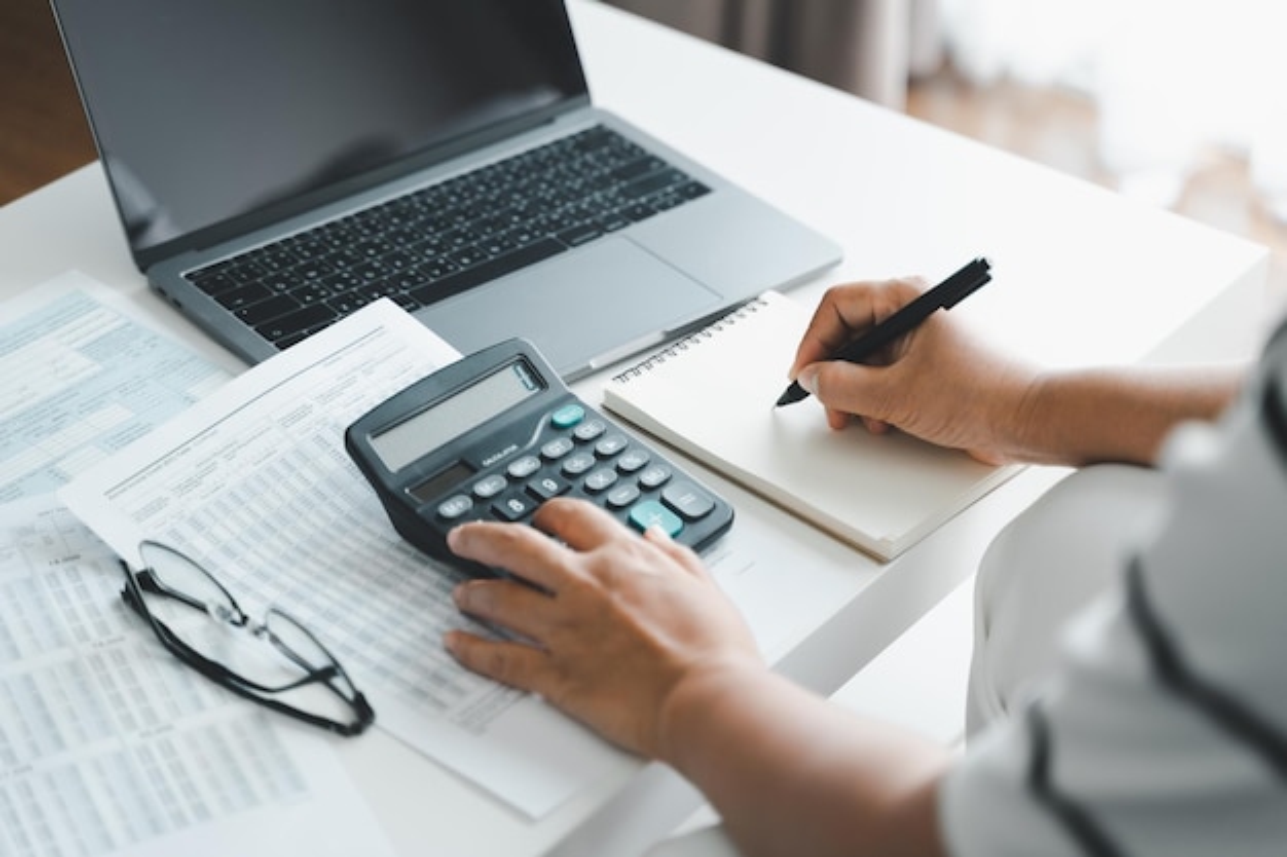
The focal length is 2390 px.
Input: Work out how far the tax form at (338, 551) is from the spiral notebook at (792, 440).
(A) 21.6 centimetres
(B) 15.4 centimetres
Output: (A) 21.6 centimetres
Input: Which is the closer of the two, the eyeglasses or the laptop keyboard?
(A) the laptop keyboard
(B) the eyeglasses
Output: (B) the eyeglasses
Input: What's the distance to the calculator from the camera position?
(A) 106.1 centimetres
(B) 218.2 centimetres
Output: (A) 106.1 centimetres
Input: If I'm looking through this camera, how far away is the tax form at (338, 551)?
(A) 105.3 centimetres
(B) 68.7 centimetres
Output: (A) 105.3 centimetres
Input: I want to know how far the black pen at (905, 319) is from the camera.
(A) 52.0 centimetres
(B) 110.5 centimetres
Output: (B) 110.5 centimetres
